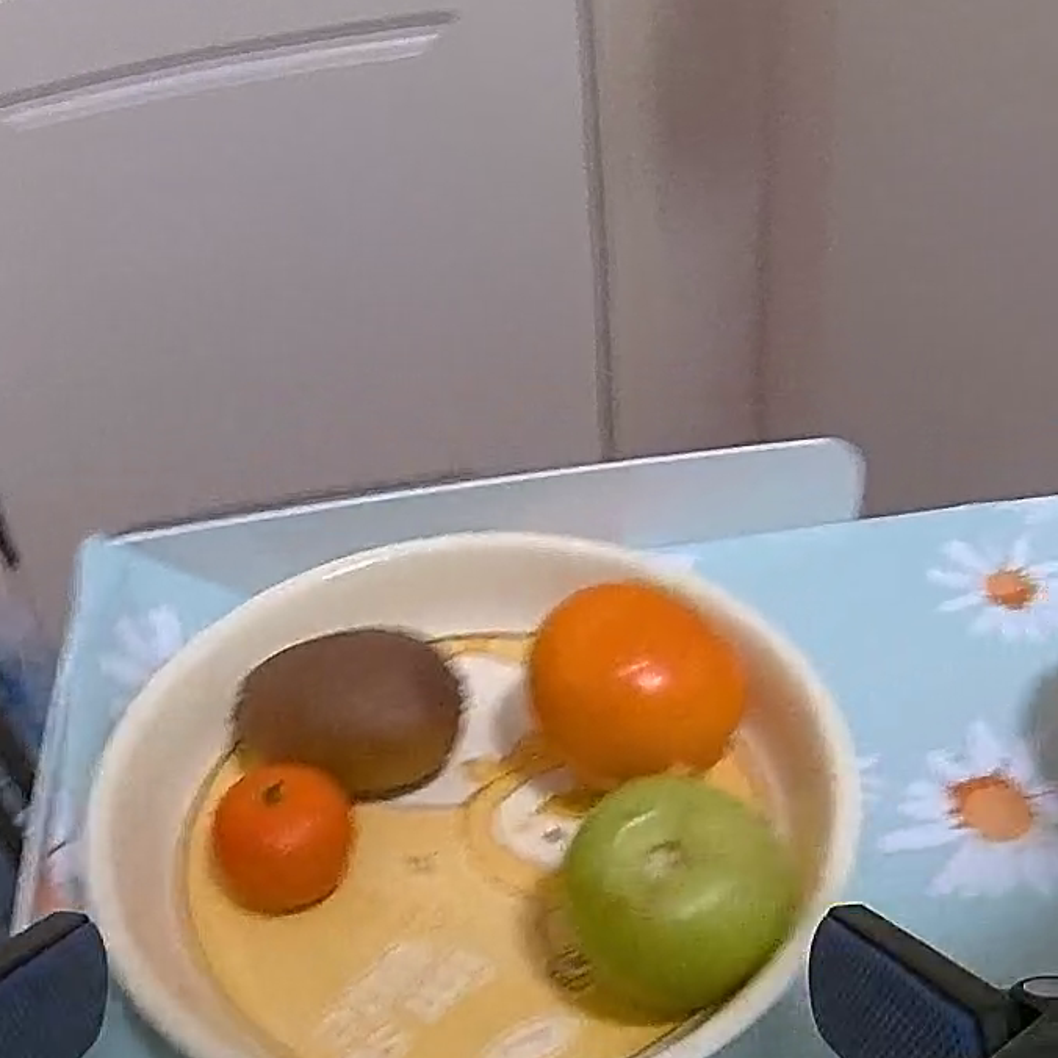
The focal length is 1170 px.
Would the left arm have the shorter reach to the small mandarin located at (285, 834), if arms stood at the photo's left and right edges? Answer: yes
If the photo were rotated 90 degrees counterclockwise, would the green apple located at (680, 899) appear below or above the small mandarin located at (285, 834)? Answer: above
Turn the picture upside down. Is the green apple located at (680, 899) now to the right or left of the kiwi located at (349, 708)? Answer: left
